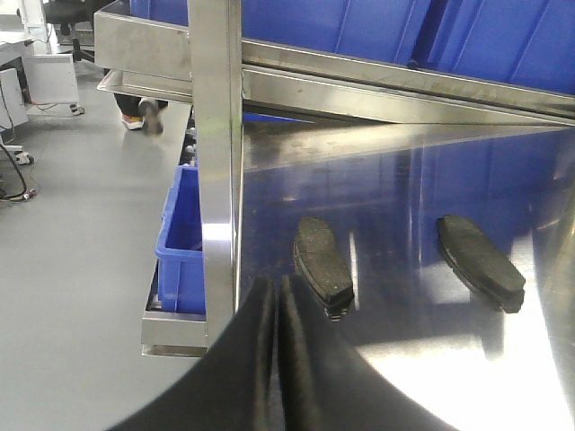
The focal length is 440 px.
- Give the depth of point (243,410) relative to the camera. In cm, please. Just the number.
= 6.3
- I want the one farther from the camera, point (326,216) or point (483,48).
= point (483,48)
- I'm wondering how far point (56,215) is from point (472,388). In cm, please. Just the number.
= 178.9
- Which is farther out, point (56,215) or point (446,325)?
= point (56,215)
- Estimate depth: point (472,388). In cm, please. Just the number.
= 26.4
